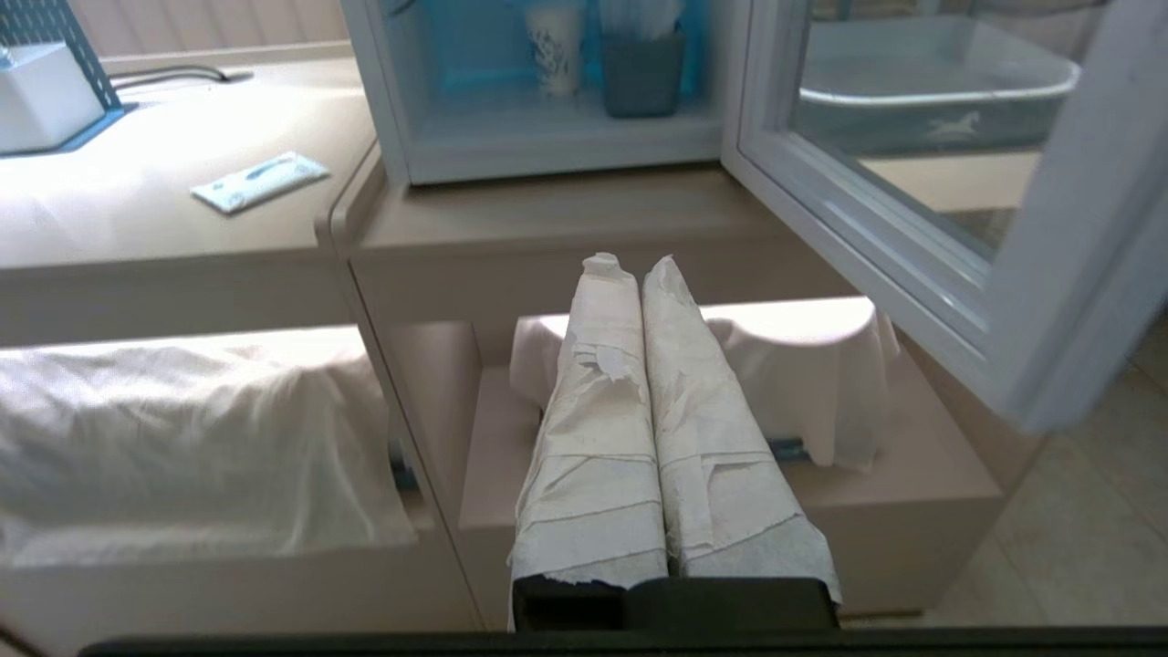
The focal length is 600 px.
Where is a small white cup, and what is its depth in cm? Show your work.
Pixel: (557, 85)
Edges: (534, 48), (581, 48)
Size in the image = 581 - 534 = 47 px
Real size ≈ 5.2 cm
Distance = focal length · real size / size in the image = 600 · 5.2 / 47 = 66.4 cm
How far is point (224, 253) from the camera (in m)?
0.558
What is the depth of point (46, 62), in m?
0.792
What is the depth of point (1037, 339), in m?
0.293
